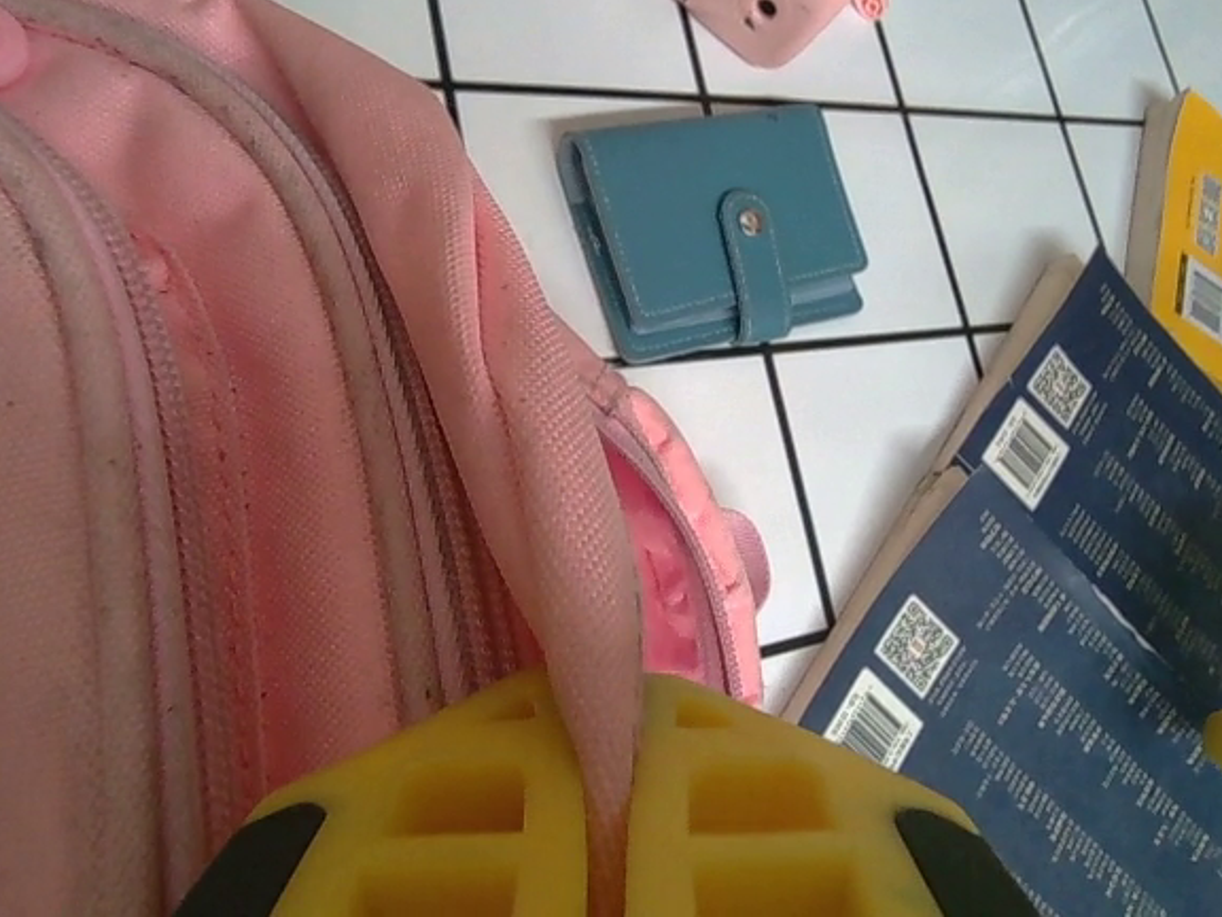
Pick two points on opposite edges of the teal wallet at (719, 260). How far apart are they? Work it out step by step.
Real span ~ 7.9 cm
Edge pixels: (697, 118), (732, 343)
Span in the image = sqrt((732 - 697)**2 + (343 - 118)**2) = 228 px
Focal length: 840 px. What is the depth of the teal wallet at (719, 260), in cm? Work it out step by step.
Distance = focal length * real span / span in the image = 840 * 7.9 / 228 = 29.1 cm
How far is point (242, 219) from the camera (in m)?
0.138
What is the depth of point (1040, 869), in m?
0.277
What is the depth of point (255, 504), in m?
0.132
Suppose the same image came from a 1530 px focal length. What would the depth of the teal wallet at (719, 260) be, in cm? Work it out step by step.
Distance = focal length * real span / span in the image = 1530 * 7.9 / 228 = 53.0 cm
